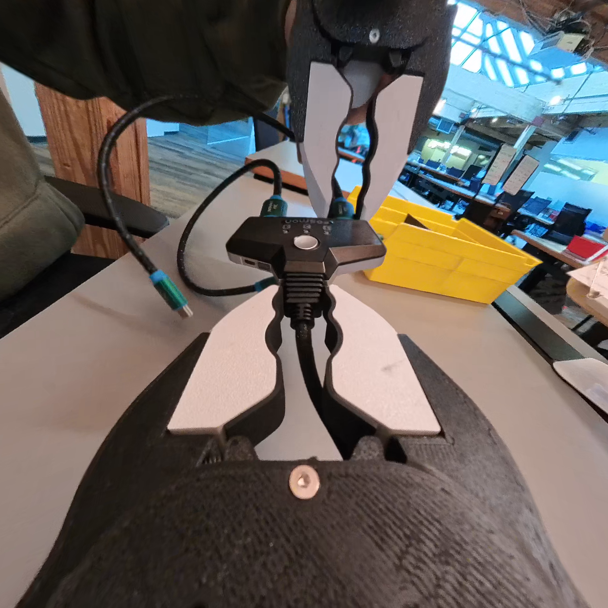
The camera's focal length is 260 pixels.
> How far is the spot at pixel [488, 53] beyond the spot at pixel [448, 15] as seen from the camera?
approx. 4781 millimeters
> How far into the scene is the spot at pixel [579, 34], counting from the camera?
approx. 3373 millimeters
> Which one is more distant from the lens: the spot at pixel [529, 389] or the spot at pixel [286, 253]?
the spot at pixel [529, 389]
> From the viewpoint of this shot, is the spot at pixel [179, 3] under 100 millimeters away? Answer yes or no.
no
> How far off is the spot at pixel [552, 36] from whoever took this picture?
approx. 3564 millimeters
